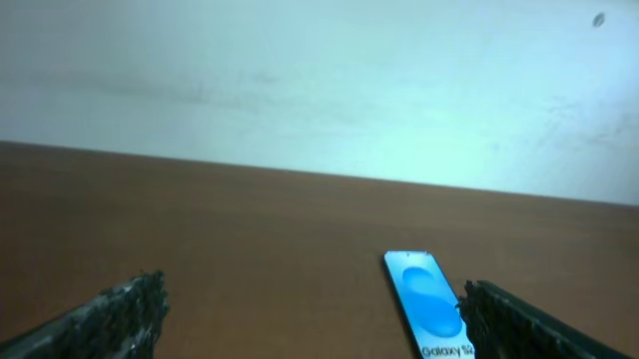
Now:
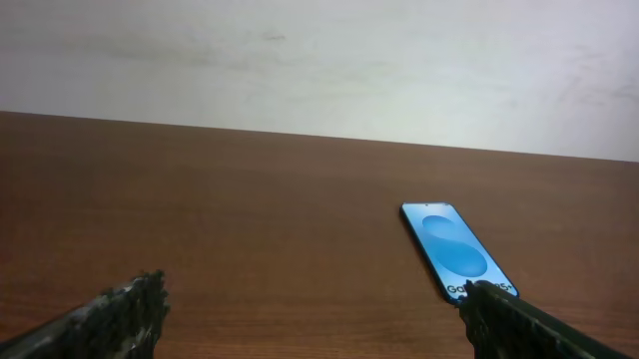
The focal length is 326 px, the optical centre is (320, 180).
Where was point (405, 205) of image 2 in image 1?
[388, 255]
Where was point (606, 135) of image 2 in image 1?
[585, 178]
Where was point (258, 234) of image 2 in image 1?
[243, 287]
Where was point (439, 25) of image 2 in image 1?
[428, 72]
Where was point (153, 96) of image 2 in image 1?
[146, 128]
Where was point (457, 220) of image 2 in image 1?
[436, 273]
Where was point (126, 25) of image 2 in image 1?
[121, 62]
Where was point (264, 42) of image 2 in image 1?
[256, 82]
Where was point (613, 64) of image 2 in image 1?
[591, 114]
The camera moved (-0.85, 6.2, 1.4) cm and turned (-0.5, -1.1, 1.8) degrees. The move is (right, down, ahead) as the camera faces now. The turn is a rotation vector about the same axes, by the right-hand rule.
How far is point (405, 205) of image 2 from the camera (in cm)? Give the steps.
In image 1: (388, 255)
Lens distortion: small
Corrected for the turn = (388, 255) rotated by (0.5, 1.1, -1.8) degrees = (397, 250)
Shift in y = 250 - 205 = 45 px
Pixels from centre = 250 - 180 = 70 px
Depth = (focal length × move down - pixels from centre × move ahead) / shift = (326 × 6.2 - 70 × 1.4) / 45 = (2021.2 - 98) / 45 = 1923.2 / 45 = 42.7 cm
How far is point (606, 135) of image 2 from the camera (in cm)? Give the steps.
In image 1: (585, 178)
Lens distortion: small
Corrected for the turn = (585, 178) rotated by (0.5, 1.1, -1.8) degrees = (595, 167)
Shift in y = 167 - 135 = 32 px
Pixels from centre = 167 - 180 = -13 px
Depth = (focal length × move down - pixels from centre × move ahead) / shift = (326 × 6.2 - (-13) × 1.4) / 32 = (2021.2 - (-18.2)) / 32 = 2039.4 / 32 = 63.7 cm
